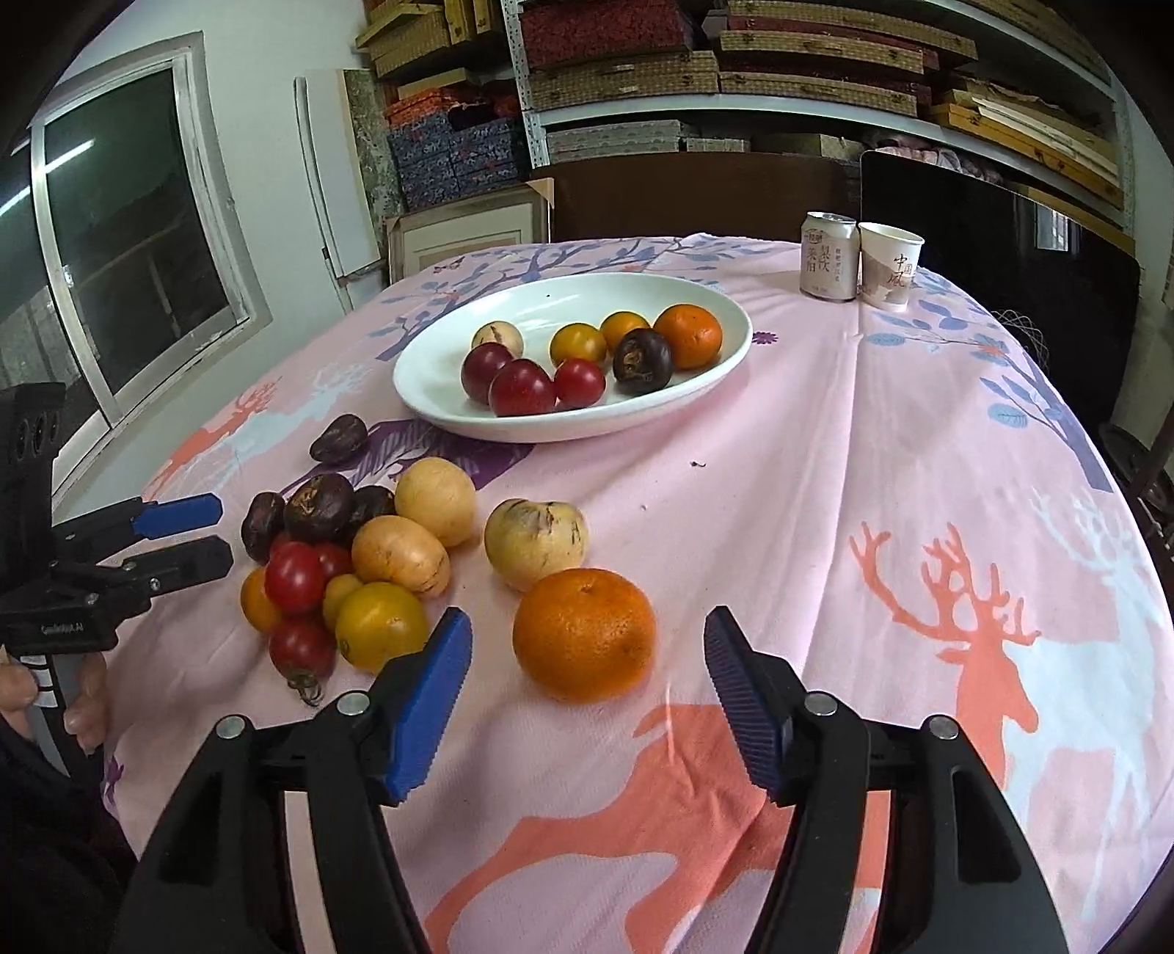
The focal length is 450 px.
Query: From the middle of the image, which direction, right or left, should a sideways sweep go so that it reaches the border having never met the red tomato at column 295, row 581?
Result: right
Query: Looking from the camera, on which side of the red tomato at column 295, row 581 would you find the orange at column 585, row 627, left or right?
Result: right
